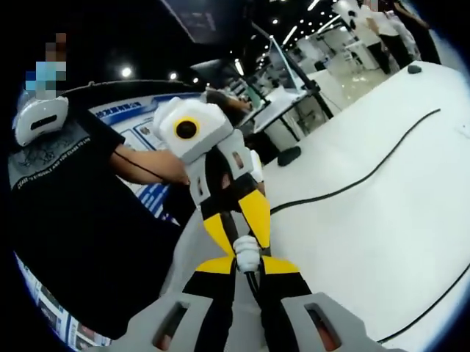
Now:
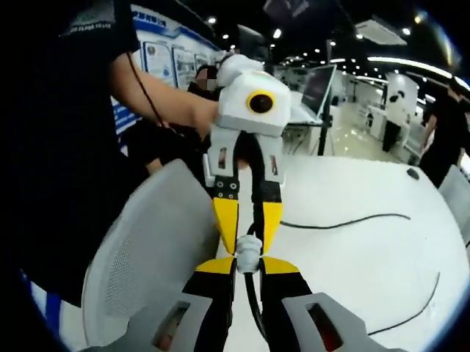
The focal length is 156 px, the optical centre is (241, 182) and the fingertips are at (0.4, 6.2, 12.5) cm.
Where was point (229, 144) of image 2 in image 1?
[201, 171]
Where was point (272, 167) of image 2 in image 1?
[237, 163]
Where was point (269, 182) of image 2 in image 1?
[239, 179]
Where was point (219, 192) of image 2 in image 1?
[206, 214]
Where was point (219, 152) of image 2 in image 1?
[197, 183]
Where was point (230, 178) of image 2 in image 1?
[209, 198]
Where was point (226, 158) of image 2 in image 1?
[201, 184]
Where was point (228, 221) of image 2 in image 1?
[218, 234]
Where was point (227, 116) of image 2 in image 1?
[183, 154]
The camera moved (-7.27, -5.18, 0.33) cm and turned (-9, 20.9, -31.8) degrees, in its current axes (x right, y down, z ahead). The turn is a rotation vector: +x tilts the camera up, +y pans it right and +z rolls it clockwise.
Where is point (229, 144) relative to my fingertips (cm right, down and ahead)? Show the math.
In image 1: (201, 171)
Lens distortion: small
Corrected for the turn = (201, 171) rotated by (9, -20.9, 31.8) degrees = (154, 101)
Shift in x = 154 − 229 = -75 px
Pixels from centre = 154 − 241 = -87 px
Depth = (focal length × move right − pixels from centre × move ahead) ÷ shift = (156 × (-7.27) − (-87) × 0.33) ÷ (-75) = (-1134.12 − (-28.71)) ÷ (-75) = -1105.41 ÷ (-75) = 14.7 cm
Right of the camera = (x − centre x) × depth ÷ focal length = (229 − 241) × 14.7 ÷ 156 = -1.1 cm
Down from the camera = (y − centre y) × depth ÷ focal length = (144 − 182) × 14.7 ÷ 156 = -3.6 cm
Offset = (right, down, depth) − fingertips = (-1.1, -3.6, 14.7) − (0.4, 6.2, 12.5) = (-1.5, -9.8, 2.2) cm
Between the fingers? no
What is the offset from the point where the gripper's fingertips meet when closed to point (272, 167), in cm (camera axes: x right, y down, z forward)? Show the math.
In image 1: (237, 163)
Lens distortion: small
Corrected for the turn = (237, 163) rotated by (9, -20.9, 31.8) degrees = (198, 121)
Shift in x = 198 − 272 = -74 px
Pixels from centre = 198 − 241 = -43 px
Depth = (focal length × move right − pixels from centre × move ahead) ÷ shift = (156 × (-7.27) − (-43) × 0.33) ÷ (-74) = (-1134.12 − (-14.19)) ÷ (-74) = -1119.93 ÷ (-74) = 15.1 cm
Right of the camera = (x − centre x) × depth ÷ focal length = (272 − 241) × 15.1 ÷ 156 = 3.0 cm
Down from the camera = (y − centre y) × depth ÷ focal length = (167 − 182) × 15.1 ÷ 156 = -1.5 cm
Offset = (right, down, depth) − fingertips = (3.0, -1.5, 15.1) − (0.4, 6.2, 12.5) = (2.6, -7.7, 2.6) cm
Between the fingers? no
